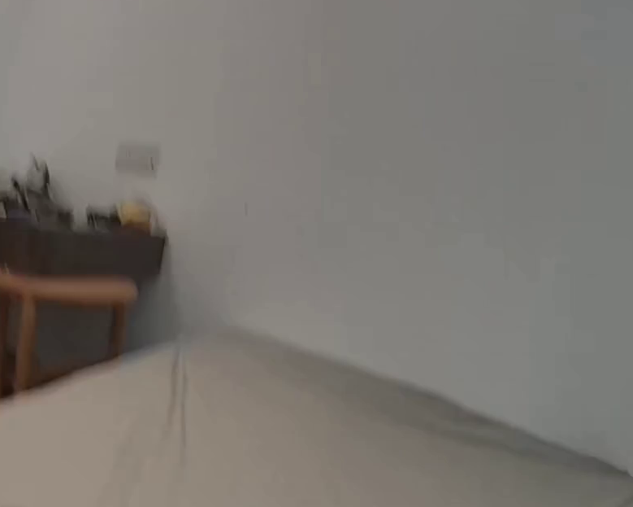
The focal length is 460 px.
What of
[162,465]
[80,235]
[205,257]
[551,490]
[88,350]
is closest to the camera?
[162,465]

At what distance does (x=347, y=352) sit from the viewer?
55.99 inches

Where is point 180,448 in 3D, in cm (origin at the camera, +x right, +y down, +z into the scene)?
(-19.4, 28.3, 60.9)

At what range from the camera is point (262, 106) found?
1.50m

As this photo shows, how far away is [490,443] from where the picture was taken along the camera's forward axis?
1.10 m

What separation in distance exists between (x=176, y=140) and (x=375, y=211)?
708 millimetres

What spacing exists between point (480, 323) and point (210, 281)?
86.8cm

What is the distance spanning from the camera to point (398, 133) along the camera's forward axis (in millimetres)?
1423

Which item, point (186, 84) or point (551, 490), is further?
point (186, 84)

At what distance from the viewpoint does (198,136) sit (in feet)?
5.04

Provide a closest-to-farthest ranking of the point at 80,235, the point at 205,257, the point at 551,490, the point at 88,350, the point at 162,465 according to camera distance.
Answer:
1. the point at 162,465
2. the point at 551,490
3. the point at 80,235
4. the point at 88,350
5. the point at 205,257

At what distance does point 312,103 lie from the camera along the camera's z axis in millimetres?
1470

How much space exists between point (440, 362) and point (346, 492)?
2.640 feet

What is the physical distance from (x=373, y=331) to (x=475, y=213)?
1.563ft

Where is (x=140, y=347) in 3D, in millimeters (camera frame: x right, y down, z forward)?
(-628, 326, 1549)

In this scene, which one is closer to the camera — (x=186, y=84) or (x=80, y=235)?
(x=80, y=235)

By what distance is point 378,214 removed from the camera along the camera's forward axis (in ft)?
4.67

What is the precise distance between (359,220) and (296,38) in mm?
645

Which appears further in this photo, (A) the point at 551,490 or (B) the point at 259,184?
(B) the point at 259,184

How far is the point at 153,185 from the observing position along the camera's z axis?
1560 millimetres

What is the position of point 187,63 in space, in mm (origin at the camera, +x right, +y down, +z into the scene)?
(-412, -696, 1550)

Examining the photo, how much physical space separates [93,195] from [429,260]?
47.23 inches

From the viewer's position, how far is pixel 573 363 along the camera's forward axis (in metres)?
1.30
